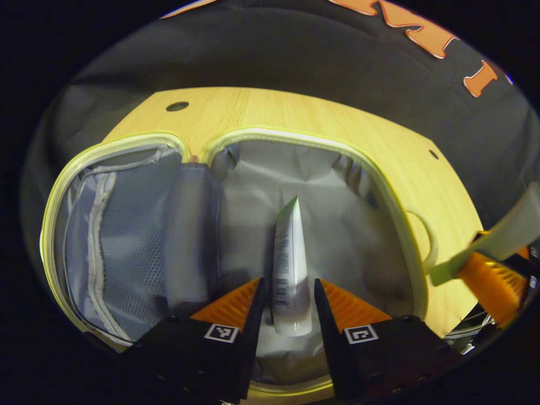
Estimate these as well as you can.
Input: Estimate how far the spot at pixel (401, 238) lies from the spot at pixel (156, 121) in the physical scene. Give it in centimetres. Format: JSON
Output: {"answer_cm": 49.1}
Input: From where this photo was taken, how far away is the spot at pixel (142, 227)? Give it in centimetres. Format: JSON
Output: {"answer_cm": 14.1}
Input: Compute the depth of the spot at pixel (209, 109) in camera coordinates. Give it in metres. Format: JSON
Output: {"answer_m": 0.339}
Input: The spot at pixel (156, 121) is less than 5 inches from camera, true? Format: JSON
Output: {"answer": false}
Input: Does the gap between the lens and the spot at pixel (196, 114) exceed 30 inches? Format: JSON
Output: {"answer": false}
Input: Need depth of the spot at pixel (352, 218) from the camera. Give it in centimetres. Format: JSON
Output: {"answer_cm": 21.9}
